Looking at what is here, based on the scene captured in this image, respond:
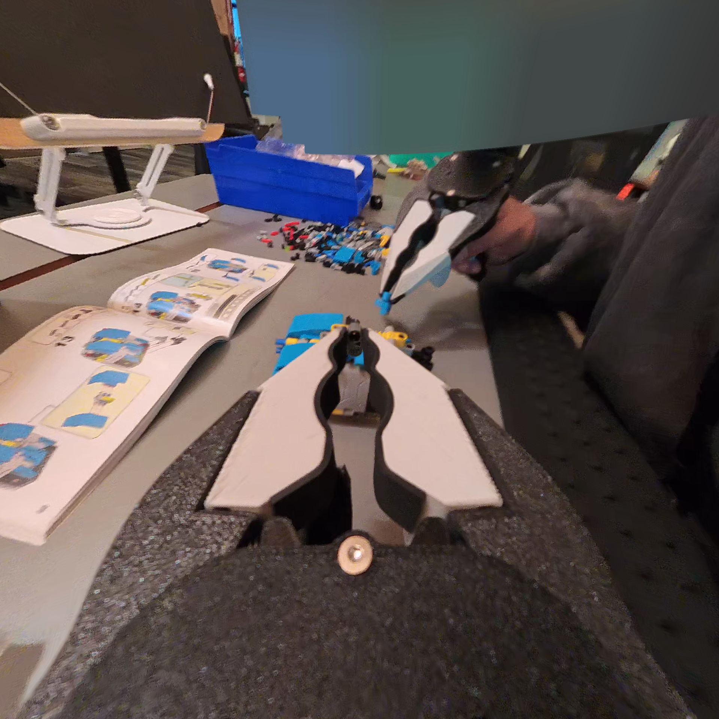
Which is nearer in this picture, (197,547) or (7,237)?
(197,547)

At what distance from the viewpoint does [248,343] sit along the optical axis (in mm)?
293

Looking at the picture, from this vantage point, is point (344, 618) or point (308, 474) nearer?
point (344, 618)

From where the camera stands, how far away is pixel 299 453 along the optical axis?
0.07 metres

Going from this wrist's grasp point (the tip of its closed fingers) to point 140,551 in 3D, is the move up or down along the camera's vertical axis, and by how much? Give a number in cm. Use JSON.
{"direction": "down", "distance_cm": 5.0}

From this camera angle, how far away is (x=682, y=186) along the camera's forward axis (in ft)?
0.68

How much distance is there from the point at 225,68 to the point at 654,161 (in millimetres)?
3840

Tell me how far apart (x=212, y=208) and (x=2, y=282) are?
35.0 centimetres

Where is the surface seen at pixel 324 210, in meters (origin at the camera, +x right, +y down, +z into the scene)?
(-0.066, -0.286, 0.579)

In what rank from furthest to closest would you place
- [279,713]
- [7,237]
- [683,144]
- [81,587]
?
[7,237]
[683,144]
[81,587]
[279,713]

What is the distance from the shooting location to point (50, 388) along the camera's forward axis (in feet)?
0.69

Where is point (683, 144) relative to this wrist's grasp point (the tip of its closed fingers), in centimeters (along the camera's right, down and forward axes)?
(23.8, -14.3, 6.9)

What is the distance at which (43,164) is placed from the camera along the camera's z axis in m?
0.35

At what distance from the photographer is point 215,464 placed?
0.233ft

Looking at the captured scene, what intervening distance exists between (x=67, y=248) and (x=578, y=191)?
1.953 ft

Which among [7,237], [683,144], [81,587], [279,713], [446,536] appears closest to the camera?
[279,713]

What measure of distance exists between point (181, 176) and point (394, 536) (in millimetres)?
3880

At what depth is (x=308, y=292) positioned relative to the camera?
1.262 ft

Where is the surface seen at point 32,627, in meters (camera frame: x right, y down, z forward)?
(-0.141, 0.115, 0.130)

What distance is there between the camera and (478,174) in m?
0.27

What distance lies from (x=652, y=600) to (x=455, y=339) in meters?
0.24

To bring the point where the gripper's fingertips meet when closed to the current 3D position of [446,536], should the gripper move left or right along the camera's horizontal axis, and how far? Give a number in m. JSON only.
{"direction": "right", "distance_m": 0.017}

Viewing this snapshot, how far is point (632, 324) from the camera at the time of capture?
9.27 inches

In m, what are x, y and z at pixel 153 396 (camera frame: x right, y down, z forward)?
(-0.148, 0.026, 0.216)

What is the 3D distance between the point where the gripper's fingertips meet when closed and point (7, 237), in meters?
0.52

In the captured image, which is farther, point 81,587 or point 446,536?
point 81,587

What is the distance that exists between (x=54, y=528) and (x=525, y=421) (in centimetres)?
30.6
